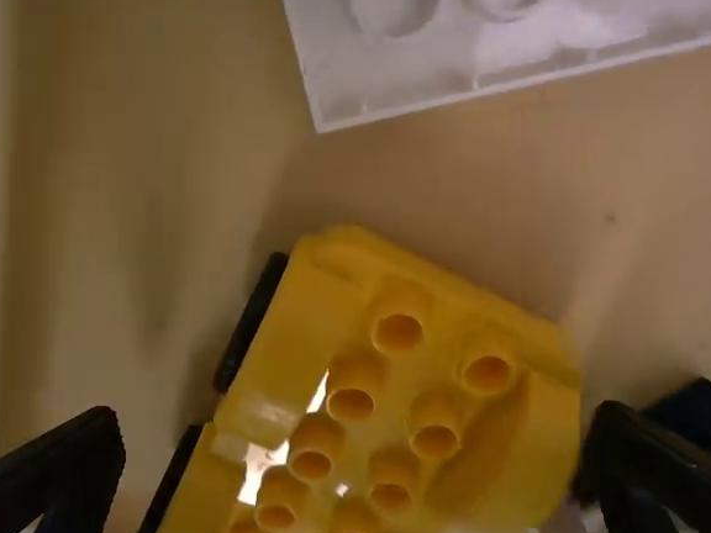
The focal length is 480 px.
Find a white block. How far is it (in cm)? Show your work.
Position in the image: (516, 19)
Edge pixels: (295, 44), (707, 44)
Apparent size = 707 - 295 = 412 px
True size ~ 6.0 cm
Distance from the camera = focal length * true size / apparent size = 480 * 6.0 / 412 = 7.0 cm
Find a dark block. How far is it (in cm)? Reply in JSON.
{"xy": [698, 418], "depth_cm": 10.2}
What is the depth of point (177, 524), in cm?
9.1
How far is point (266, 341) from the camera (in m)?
0.08
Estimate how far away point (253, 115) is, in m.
0.09
